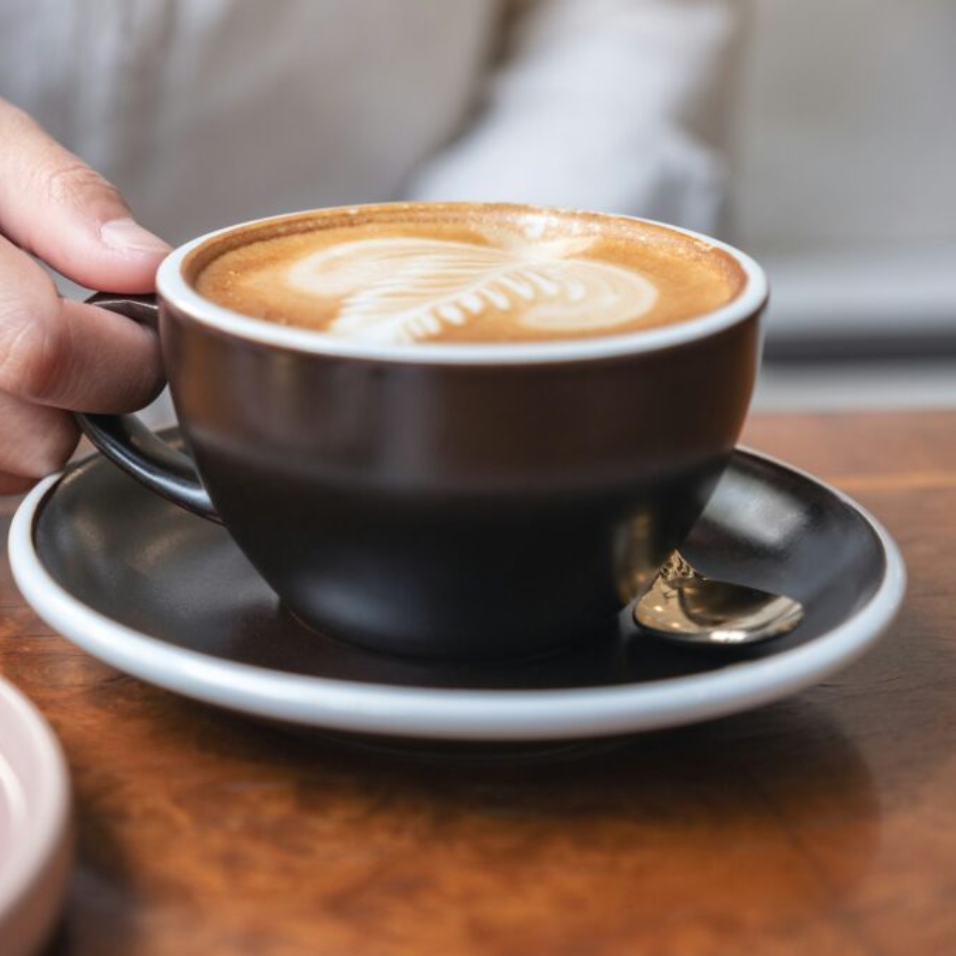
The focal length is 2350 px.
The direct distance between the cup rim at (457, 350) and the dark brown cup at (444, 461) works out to two centimetres.
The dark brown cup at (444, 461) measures eleven centimetres across.
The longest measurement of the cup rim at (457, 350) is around ten centimetres.
